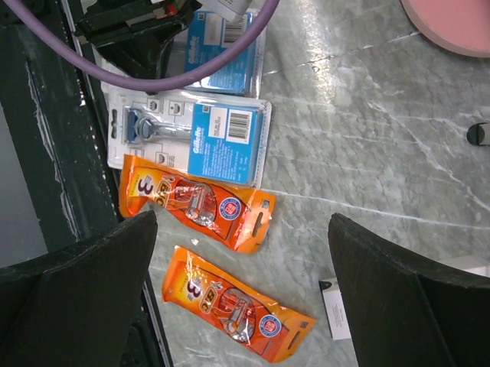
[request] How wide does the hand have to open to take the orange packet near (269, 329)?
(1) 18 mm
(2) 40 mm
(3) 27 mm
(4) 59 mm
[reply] 4
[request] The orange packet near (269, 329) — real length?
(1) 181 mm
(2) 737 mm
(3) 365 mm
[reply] 1
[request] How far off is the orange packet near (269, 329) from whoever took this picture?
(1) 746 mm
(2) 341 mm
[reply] 2
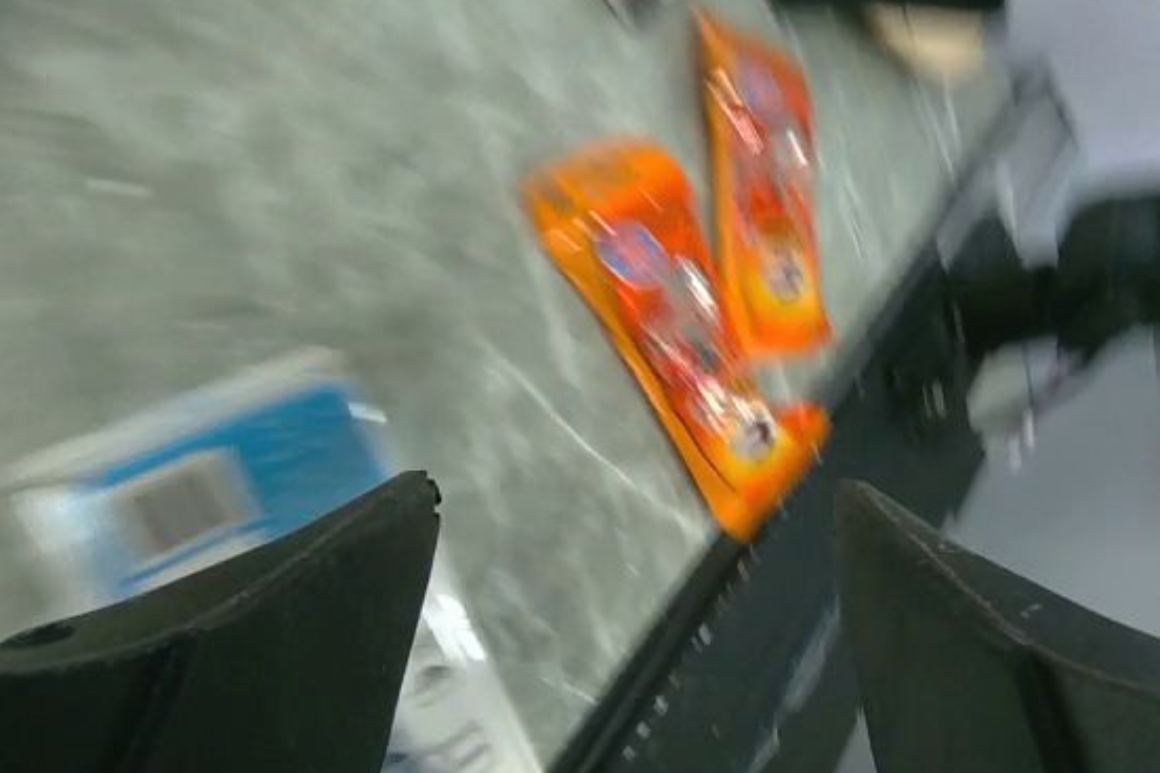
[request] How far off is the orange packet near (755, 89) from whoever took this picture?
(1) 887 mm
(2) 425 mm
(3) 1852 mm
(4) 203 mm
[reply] 2
